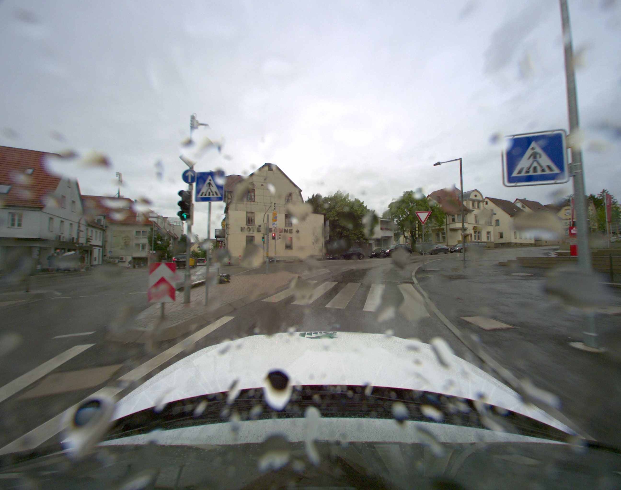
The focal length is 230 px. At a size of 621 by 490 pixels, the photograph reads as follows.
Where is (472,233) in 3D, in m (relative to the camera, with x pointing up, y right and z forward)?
(2.01, 31.74, 46.93)

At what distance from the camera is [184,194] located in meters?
5.25

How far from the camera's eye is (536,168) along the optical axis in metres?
3.62

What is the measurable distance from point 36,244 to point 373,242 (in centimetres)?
4295

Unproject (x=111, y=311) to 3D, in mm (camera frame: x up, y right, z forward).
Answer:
(-1159, -3511, 4009)

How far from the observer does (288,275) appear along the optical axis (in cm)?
1162

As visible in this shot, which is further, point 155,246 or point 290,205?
point 155,246

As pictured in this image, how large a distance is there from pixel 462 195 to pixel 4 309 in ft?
35.3

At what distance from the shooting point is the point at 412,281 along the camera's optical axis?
9463mm

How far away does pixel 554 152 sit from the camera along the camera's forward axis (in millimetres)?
3558

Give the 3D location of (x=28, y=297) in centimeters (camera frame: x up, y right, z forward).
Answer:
(-163, -873, 708)

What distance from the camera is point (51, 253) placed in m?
22.6

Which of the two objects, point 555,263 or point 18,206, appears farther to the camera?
point 18,206

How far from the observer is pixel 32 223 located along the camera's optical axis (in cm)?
2050

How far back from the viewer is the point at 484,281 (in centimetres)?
842

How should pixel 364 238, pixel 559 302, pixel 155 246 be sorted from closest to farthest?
pixel 559 302
pixel 364 238
pixel 155 246

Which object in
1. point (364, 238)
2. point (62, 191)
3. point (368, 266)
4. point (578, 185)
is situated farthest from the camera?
point (364, 238)

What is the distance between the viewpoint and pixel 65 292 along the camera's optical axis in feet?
27.1

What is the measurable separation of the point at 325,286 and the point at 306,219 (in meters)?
24.6

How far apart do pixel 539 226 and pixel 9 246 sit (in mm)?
91926

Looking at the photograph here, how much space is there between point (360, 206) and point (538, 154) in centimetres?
3246

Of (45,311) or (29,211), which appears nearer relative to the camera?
(45,311)

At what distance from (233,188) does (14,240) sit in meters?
27.0
